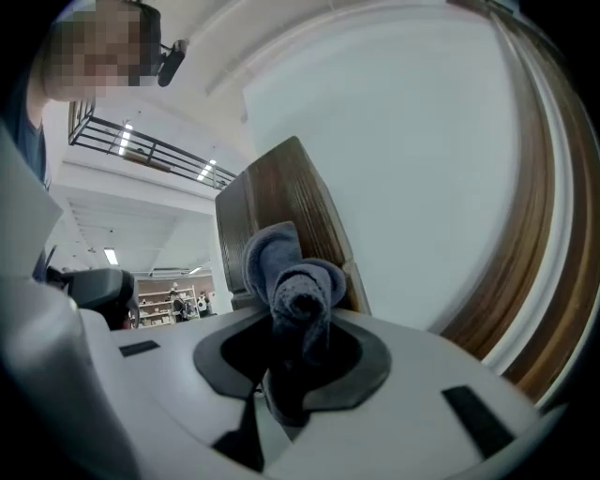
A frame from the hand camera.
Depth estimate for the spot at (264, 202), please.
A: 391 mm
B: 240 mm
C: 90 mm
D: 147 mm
D: 147 mm
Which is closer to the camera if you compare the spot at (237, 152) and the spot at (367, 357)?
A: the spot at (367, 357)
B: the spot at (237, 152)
A: the spot at (367, 357)
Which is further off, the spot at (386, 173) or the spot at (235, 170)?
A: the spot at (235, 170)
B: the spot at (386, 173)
A: the spot at (235, 170)
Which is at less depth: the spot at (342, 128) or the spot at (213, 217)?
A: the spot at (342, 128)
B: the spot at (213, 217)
A: the spot at (342, 128)
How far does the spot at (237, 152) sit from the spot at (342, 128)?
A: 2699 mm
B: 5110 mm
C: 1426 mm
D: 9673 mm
B: 5110 mm
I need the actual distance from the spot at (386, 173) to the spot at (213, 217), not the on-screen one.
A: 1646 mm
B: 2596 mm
B: 2596 mm
